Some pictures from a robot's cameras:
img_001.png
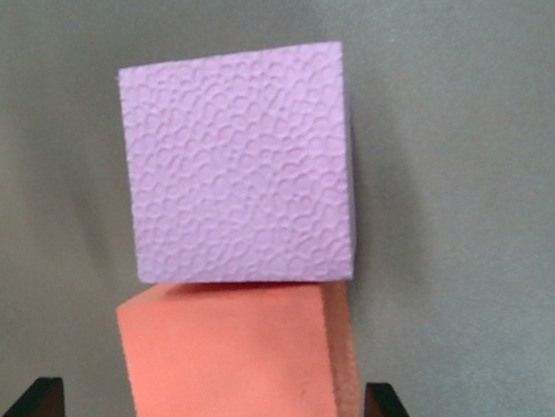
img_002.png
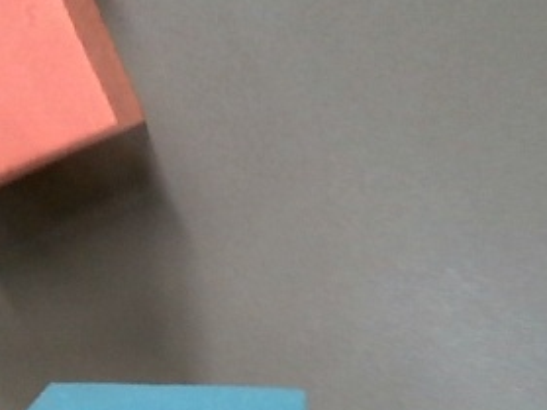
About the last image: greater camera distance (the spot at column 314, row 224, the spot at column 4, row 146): The spot at column 314, row 224.
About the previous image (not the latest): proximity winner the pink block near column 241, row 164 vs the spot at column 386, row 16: The pink block near column 241, row 164.
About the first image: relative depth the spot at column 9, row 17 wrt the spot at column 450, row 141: 1 in.
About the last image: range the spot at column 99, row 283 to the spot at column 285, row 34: 4 in.
